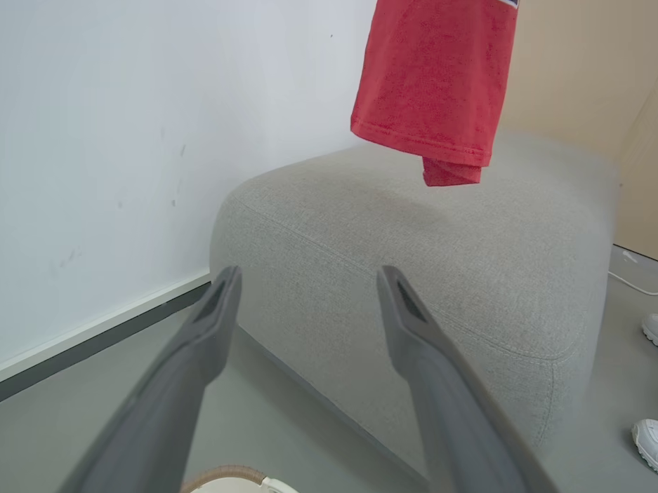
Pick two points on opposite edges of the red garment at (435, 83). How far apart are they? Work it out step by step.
True size ≈ 14.7 cm
Endpoints: (363, 68), (502, 98)
Size in the image = √((502 - 363)² + (98 - 68)²) = 142 px
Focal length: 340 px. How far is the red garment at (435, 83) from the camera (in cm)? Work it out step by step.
Depth = focal length × true size / size in the image = 340 × 14.7 / 142 = 35.2 cm
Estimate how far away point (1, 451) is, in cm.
47.1
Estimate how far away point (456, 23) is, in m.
0.318
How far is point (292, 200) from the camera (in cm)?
51.5
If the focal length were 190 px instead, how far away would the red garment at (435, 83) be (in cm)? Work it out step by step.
Depth = focal length × true size / size in the image = 190 × 14.7 / 142 = 19.7 cm
